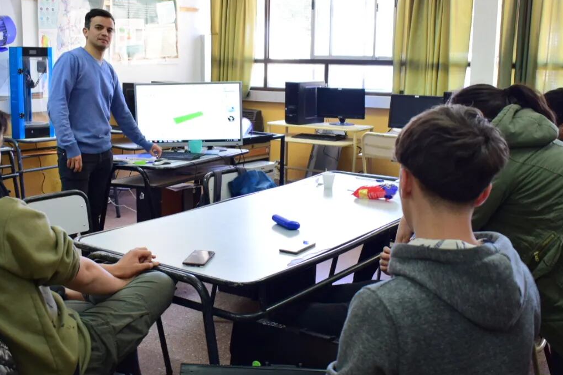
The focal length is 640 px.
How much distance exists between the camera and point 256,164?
4609 millimetres

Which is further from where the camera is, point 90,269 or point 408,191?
point 90,269

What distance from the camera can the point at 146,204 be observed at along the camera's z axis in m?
3.92

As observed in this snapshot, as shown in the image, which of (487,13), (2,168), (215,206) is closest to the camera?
(215,206)

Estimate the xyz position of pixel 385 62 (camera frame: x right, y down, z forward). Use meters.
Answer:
(1.02, -1.24, 6.32)

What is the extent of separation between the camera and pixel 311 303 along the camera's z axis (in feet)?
7.40

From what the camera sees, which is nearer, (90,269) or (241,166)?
(90,269)

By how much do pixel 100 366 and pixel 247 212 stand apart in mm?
1176

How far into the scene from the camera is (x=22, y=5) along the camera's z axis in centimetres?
501

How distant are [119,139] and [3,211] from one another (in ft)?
15.4

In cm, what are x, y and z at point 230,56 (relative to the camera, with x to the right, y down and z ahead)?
(-56, -144, 691)

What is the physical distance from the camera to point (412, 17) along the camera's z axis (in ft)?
19.4

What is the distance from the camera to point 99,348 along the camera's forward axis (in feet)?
5.34

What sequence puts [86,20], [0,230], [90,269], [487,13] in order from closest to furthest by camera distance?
[0,230]
[90,269]
[86,20]
[487,13]

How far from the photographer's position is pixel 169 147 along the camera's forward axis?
14.3 feet

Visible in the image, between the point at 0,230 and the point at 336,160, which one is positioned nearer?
the point at 0,230

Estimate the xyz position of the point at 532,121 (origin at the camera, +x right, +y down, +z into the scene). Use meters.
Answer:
(0.64, -0.17, 1.69)

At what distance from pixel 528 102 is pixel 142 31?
5000 millimetres

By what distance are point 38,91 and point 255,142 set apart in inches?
71.8

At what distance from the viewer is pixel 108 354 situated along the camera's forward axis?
5.39 ft

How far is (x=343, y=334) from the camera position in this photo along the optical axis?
3.43 ft

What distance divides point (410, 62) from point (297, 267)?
4.41 m

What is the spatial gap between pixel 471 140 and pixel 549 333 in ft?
2.83
